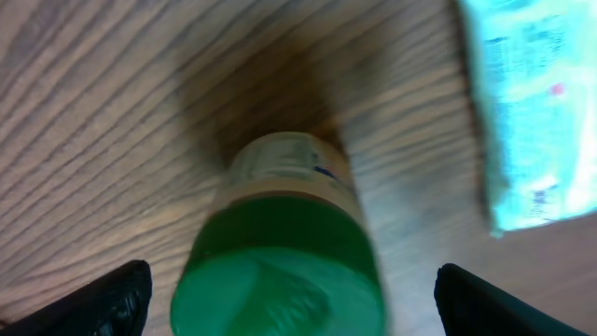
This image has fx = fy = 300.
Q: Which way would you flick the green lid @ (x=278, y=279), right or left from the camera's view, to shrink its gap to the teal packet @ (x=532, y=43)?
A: right
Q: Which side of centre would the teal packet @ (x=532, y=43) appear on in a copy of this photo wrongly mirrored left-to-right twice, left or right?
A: right
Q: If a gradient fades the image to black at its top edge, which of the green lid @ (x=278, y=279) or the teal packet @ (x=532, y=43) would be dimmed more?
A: the teal packet
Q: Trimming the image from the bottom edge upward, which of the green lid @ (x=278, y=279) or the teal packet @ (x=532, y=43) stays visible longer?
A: the teal packet
